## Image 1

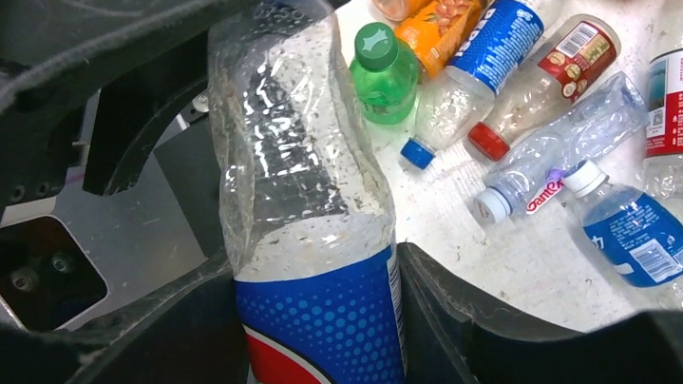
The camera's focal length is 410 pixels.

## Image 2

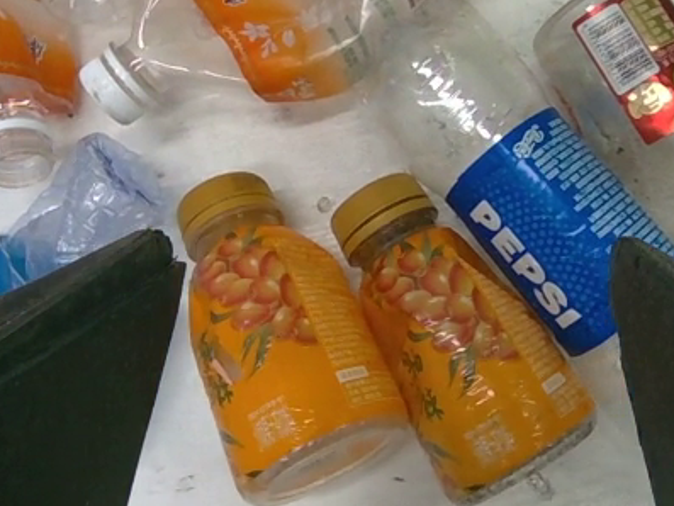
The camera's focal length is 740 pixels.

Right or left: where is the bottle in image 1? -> right
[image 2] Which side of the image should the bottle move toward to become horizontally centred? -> left
